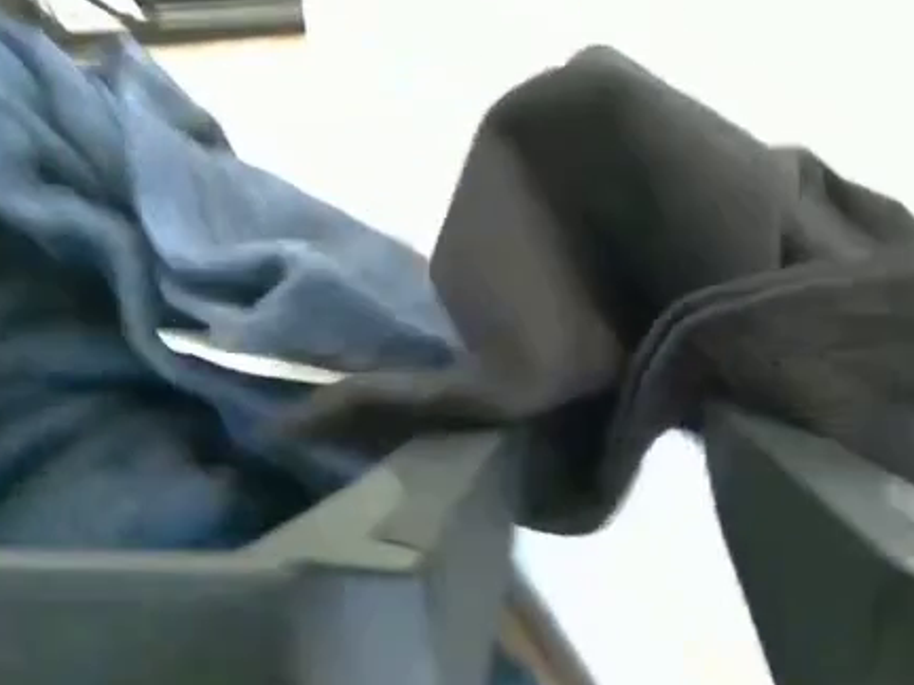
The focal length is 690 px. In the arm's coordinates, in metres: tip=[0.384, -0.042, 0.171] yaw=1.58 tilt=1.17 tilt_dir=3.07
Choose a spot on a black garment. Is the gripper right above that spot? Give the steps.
Black garment: at (824, 290)
Going straight down, the gripper lands at: (613, 428)
Gap right in the picture ≈ 0.018 m
Gap up in the picture ≈ -0.002 m
Picture right, in the arm's axes = (cos(yaw), sin(yaw)) = (cos(1.58), sin(1.58)) = (-0.009, 1.000)
Picture up, in the arm's axes = (-sin(yaw), cos(yaw)) = (-1.000, -0.009)
Move = gap right × picture right + gap up × picture up = 0.018 × (-0.009, 1.000) + (-0.002) × (-1.000, -0.009) = (0.002, 0.018) m
New position = tip + move = (0.384, -0.042) + (0.002, 0.018) = (0.386, -0.024) m
Distance to move = √(0.002² + 0.018²) = 0.018 m
Lined up (within 0.02 m)? 0.018 < 0.02, so yes
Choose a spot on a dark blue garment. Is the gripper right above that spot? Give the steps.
Dark blue garment: at (85, 290)
Going straight down, the gripper lands at: (613, 428)
Gap right in the picture ≈ -0.094 m
Gap up in the picture ≈ 0.026 m
Picture right, in the arm's axes = (cos(yaw), sin(yaw)) = (cos(1.58), sin(1.58)) = (-0.009, 1.000)
Picture up, in the arm's axes = (-sin(yaw), cos(yaw)) = (-1.000, -0.009)
Move = gap right × picture right + gap up × picture up = -0.094 × (-0.009, 1.000) + 0.026 × (-1.000, -0.009) = (-0.025, -0.094) m
New position = tip + move = (0.384, -0.042) + (-0.025, -0.094) = (0.359, -0.136) m
Distance to move = √((-0.025)² + (-0.094)²) = 0.097 m
Lined up (within 0.02 m)? 0.097 ≥ 0.02, so no
